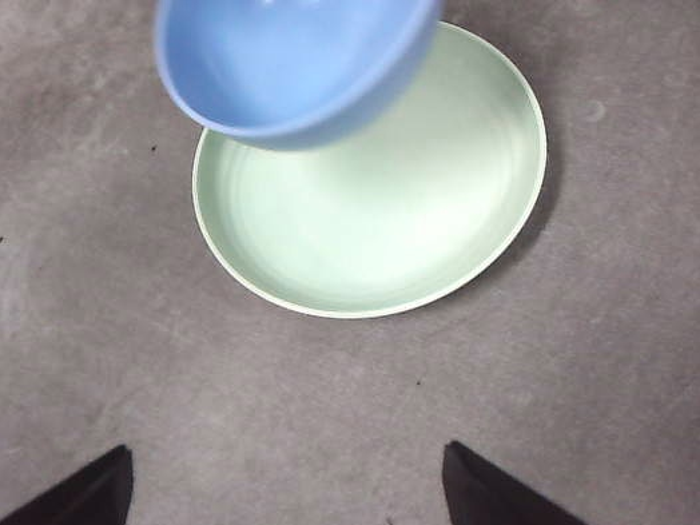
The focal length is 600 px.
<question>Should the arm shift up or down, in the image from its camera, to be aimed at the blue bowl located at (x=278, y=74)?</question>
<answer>The gripper should go up.</answer>
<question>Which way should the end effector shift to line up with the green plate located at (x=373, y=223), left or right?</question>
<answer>I'm going with right.</answer>
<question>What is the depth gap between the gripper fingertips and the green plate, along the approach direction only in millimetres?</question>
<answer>Still 245 mm.</answer>
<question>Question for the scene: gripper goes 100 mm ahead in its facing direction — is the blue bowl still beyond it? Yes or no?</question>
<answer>Yes</answer>
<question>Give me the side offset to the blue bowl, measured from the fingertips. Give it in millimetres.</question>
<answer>Best guess: 5 mm left.</answer>
